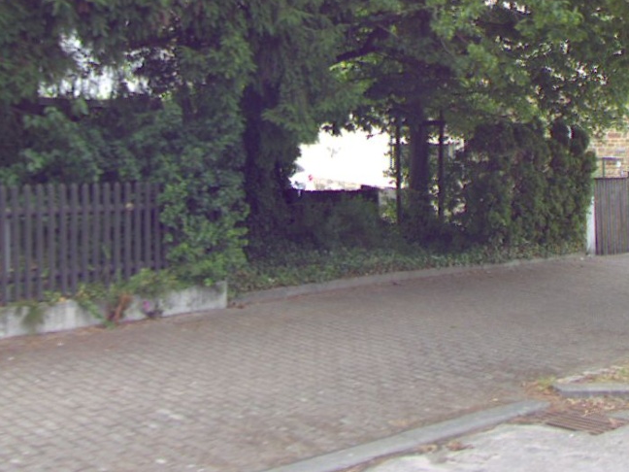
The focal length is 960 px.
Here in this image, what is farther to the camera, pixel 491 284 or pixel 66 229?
pixel 491 284

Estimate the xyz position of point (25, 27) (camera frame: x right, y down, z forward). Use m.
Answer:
(-2.37, -1.64, 7.61)

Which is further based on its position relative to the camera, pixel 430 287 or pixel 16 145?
pixel 430 287

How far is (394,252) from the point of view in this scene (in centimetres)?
1200

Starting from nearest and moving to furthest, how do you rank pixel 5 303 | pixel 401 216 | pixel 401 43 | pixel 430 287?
pixel 5 303 → pixel 401 43 → pixel 430 287 → pixel 401 216

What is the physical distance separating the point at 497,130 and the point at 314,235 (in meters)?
2.90

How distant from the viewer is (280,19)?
28.3ft

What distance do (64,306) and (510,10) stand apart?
5.12 m

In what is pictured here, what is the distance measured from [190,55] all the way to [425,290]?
12.7ft

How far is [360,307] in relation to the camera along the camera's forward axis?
30.8 ft

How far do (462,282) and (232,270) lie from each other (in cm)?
316

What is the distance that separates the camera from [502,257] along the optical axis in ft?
42.6

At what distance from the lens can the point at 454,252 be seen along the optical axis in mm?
12766

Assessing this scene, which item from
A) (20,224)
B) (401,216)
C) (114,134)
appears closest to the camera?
(20,224)

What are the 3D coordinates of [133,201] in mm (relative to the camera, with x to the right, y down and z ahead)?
(-1551, -279, 8138)

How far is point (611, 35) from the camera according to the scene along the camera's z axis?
11337 millimetres

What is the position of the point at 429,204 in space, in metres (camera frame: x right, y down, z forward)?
(1.71, -0.47, 14.98)

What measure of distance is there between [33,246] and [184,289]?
147cm

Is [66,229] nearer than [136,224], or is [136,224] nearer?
[66,229]

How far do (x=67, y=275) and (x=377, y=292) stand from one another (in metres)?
3.52

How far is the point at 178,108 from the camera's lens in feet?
28.5

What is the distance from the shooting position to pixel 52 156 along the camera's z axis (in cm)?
850

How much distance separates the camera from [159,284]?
8.32 m
